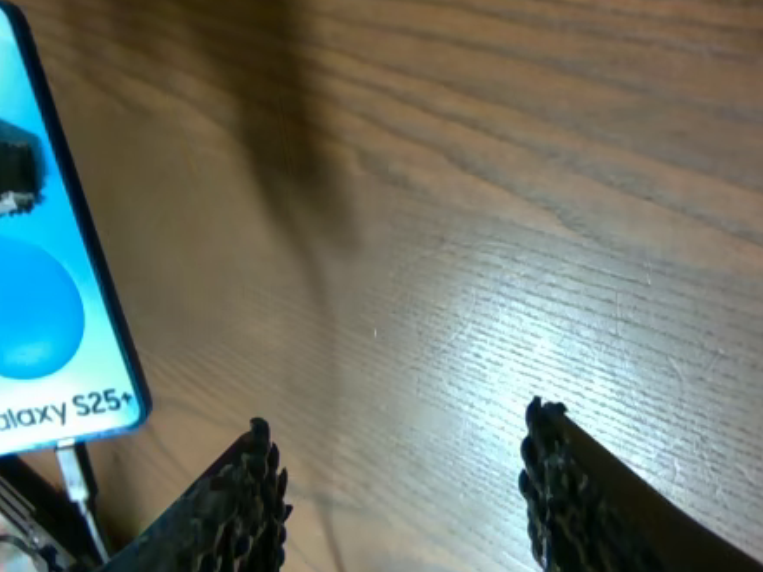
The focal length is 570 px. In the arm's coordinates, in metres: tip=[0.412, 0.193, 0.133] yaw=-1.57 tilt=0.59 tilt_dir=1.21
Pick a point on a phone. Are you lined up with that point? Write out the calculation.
Phone: pixel (9, 290)
Where the gripper would land: (583, 284)
Error right in the image ≈ -0.171 m
Error up in the image ≈ -0.001 m
Image right, in the arm's axes = (cos(yaw), sin(yaw)) = (cos(-1.57), sin(-1.57)) = (0.001, -1.000)
Image up, in the arm's axes = (-sin(yaw), cos(yaw)) = (1.000, 0.001)
Move = error right · image right + error up · image up = -0.171 · (0.001, -1.000) + (-0.001) · (1.000, 0.001) = (-0.001, 0.171) m
Target = tip + move = (0.412, 0.193) + (-0.001, 0.171) = (0.411, 0.364) m
Length of the move = √((-0.001)² + 0.171²) = 0.171 m
Lined up (within 0.02 m)? 0.171 ≥ 0.02, so no
